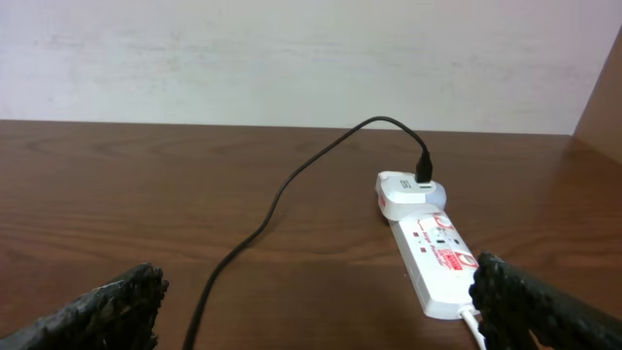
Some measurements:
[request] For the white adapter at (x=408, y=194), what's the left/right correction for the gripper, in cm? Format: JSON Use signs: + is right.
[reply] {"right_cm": 10.6}
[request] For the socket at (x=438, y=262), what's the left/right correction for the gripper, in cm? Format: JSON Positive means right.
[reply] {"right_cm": 12.3}
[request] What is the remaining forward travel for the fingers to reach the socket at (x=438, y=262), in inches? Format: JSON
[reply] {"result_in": 6.5}
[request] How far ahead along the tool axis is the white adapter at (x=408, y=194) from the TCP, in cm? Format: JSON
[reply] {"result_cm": 22.8}
